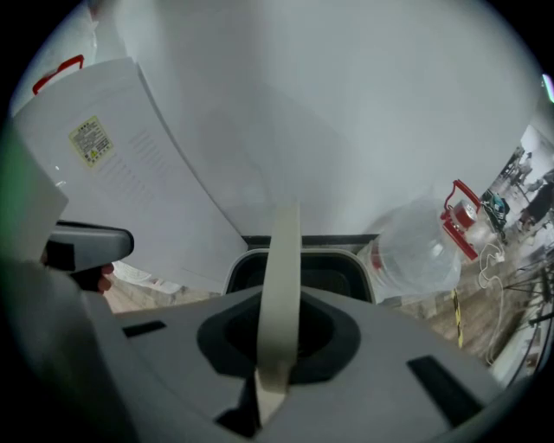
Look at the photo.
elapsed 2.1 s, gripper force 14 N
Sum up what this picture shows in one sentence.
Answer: A fisheye view from a gripper pointed at a white surface, with a dark bin below it and a clear plastic container with a red handle to the right.
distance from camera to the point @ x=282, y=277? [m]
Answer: 0.084
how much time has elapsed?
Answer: 2.1 s
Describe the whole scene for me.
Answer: The camera looks past a grey gripper at a large plain white surface, with a black bin at its base. A white panel with a yellow label stands on the left and a clear container with red parts is on the right. Behind that there's a wood-look floor and some people in the far background.
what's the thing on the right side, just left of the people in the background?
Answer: clear plastic container with a red handle
